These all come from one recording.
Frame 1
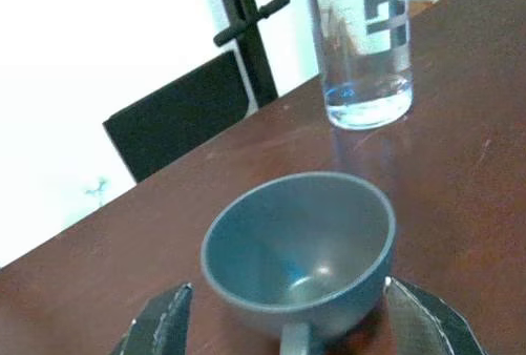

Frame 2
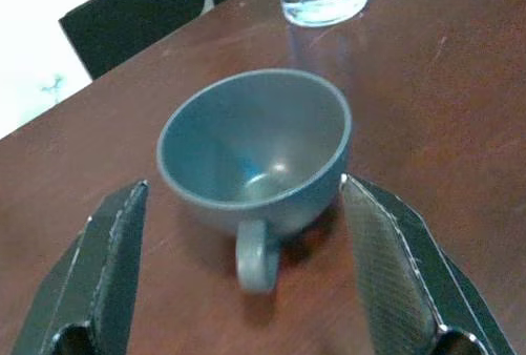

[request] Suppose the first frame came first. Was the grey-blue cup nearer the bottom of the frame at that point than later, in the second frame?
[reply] yes
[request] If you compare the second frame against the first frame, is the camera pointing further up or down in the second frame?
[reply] down
